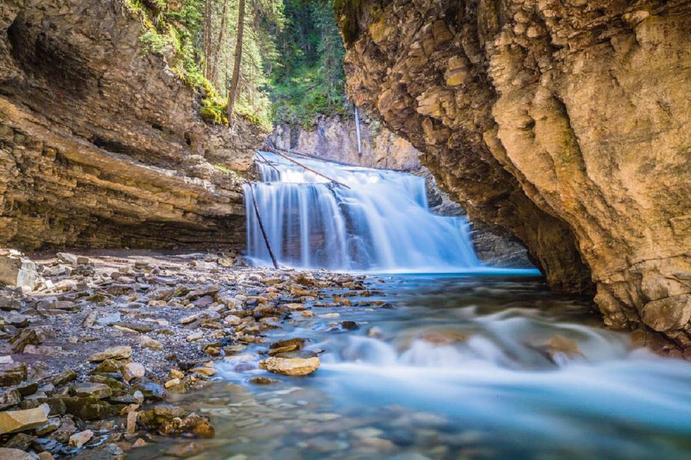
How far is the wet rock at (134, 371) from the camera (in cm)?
299.0
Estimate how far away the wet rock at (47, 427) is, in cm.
210.0
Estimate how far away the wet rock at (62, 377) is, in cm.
267.6
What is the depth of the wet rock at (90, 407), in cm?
233.8
